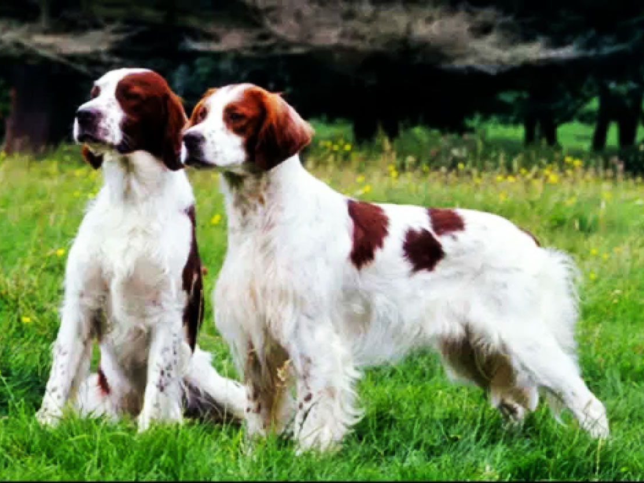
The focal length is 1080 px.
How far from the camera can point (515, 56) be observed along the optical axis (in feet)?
52.2

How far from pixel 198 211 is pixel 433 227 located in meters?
4.54

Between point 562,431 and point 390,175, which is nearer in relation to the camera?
point 562,431

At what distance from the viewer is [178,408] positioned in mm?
4127

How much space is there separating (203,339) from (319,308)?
72.9 inches

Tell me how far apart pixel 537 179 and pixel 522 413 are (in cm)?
681

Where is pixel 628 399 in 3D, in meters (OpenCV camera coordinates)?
(1.34, 0.69, 4.74)

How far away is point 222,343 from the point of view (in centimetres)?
555

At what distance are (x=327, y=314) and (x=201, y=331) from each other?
1.96 metres

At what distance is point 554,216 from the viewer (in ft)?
28.3

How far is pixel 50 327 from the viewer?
5161mm

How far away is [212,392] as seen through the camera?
177 inches

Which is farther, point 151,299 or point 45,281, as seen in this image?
point 45,281

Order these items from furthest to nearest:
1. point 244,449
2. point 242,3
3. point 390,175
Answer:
1. point 242,3
2. point 390,175
3. point 244,449

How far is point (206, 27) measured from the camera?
1623 centimetres

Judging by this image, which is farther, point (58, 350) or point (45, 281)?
point (45, 281)

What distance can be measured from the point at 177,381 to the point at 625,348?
8.31 ft

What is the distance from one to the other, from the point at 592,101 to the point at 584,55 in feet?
42.7

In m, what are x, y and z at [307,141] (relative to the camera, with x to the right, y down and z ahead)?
(-0.05, -0.36, 3.85)

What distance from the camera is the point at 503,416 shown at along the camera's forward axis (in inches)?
169

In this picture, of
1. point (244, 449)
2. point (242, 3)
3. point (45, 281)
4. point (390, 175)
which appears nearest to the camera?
point (244, 449)

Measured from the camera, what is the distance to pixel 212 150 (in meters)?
3.67

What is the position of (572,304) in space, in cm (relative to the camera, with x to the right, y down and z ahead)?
(106, 27, 455)
